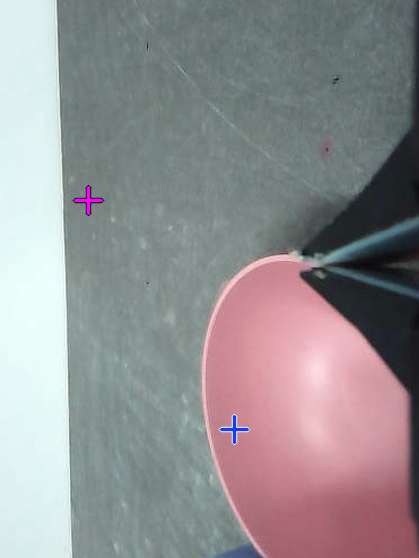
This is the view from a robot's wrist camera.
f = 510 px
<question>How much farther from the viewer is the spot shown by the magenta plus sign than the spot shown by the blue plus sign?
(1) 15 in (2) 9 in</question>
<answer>(1)</answer>
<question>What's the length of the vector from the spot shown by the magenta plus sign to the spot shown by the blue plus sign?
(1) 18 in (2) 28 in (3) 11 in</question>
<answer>(1)</answer>
